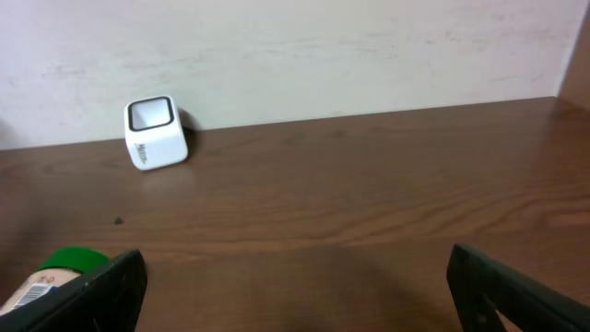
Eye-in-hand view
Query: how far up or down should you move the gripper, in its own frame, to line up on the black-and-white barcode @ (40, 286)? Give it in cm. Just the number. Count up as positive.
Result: -10.1
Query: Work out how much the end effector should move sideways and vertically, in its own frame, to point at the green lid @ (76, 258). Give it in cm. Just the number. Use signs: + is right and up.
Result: (-18.1, -10.3)
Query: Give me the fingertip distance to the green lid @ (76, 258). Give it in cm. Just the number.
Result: 24.0
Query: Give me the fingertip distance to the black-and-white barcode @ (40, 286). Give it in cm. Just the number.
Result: 23.0
